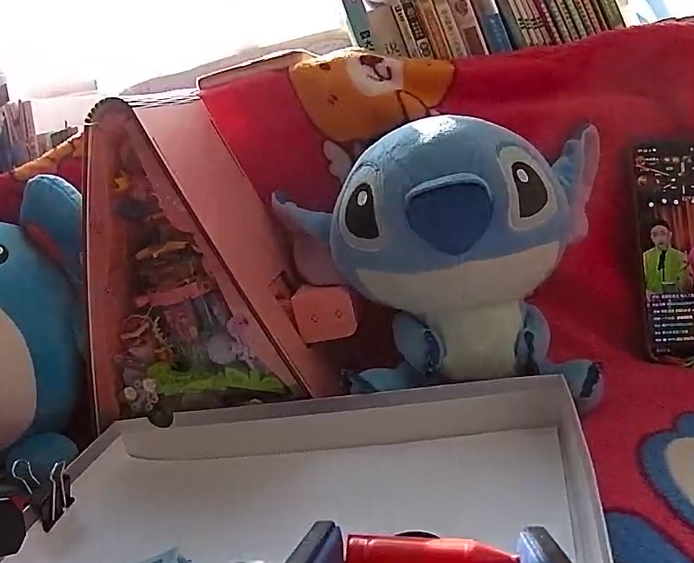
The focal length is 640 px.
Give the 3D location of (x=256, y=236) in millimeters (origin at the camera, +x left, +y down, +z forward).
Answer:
(62, -31, 443)

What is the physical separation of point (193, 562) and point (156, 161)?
228 millimetres

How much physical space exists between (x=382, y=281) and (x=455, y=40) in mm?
249

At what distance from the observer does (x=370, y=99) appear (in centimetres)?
46.1

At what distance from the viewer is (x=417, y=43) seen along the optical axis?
0.519m

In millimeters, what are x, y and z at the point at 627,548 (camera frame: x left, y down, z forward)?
(-121, 114, 244)

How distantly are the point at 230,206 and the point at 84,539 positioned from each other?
0.754ft

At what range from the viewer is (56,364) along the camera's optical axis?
1.395ft

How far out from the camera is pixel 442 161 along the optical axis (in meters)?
0.357

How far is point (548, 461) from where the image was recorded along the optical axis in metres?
0.323

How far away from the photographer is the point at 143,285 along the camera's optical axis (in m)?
0.429

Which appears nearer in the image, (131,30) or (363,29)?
(363,29)

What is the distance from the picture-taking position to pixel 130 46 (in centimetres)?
71.7

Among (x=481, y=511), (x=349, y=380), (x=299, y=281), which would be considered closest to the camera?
(x=481, y=511)

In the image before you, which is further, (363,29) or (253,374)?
(363,29)

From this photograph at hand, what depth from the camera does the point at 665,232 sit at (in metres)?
0.426

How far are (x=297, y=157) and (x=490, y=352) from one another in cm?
21.2

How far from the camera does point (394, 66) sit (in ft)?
1.558

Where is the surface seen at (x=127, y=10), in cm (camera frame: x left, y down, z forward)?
(26.9, -33.2, 70.7)

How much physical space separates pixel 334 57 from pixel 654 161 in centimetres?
25.0

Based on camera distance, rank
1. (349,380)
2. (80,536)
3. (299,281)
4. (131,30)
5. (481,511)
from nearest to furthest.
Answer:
(481,511) < (80,536) < (349,380) < (299,281) < (131,30)

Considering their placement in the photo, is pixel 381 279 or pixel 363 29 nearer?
pixel 381 279

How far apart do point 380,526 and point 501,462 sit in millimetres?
77
